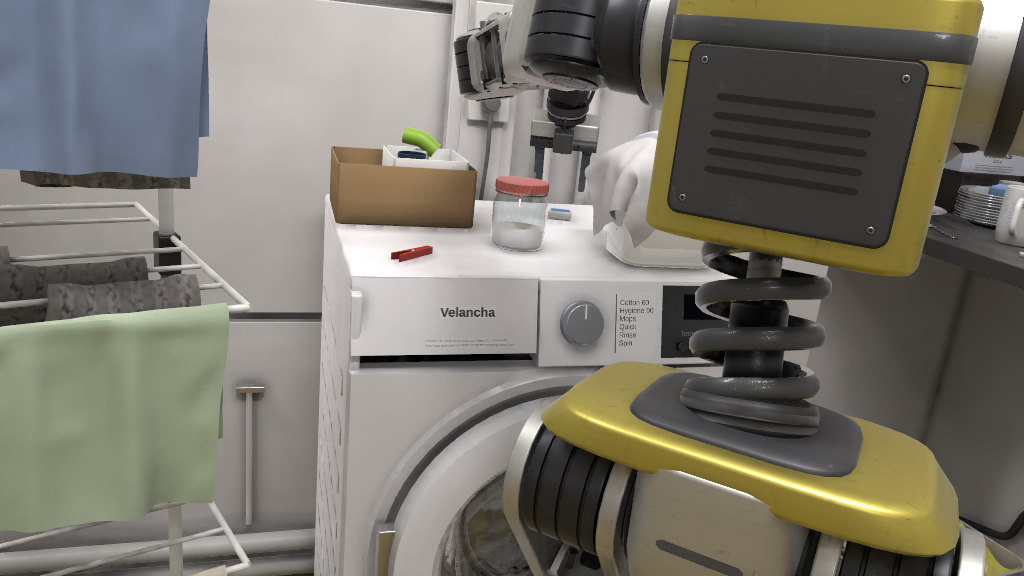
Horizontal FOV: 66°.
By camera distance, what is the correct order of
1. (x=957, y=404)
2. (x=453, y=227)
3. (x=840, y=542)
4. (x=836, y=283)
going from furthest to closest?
(x=957, y=404) > (x=836, y=283) > (x=453, y=227) > (x=840, y=542)

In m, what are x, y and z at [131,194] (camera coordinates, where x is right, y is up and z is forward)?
(-0.682, 0.168, 1.410)

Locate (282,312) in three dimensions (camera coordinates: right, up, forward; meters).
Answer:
(-0.453, -0.048, 1.552)

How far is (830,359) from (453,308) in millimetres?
1341

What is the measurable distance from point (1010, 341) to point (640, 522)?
1.774 meters

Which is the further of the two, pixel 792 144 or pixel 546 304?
pixel 546 304

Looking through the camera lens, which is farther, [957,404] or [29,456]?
[957,404]

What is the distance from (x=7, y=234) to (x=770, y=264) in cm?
133.2

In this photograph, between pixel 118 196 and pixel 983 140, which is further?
pixel 118 196

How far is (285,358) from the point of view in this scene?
5.188 feet

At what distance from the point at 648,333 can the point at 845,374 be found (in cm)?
116.7

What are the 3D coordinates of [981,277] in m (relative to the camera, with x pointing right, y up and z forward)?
(1.200, 0.027, 2.011)

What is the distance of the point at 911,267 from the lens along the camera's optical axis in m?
0.469

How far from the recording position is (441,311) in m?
1.008

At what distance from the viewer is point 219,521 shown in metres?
0.965

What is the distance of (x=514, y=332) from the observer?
1.038m

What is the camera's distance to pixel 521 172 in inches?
63.01

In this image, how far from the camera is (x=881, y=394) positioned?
209.1 centimetres

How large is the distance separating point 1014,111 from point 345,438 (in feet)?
2.630

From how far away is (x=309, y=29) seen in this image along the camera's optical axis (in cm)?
140.9

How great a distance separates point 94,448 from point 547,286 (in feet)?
1.831

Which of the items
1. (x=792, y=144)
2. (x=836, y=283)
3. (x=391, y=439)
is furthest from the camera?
(x=836, y=283)

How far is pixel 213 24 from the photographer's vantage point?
53.69 inches
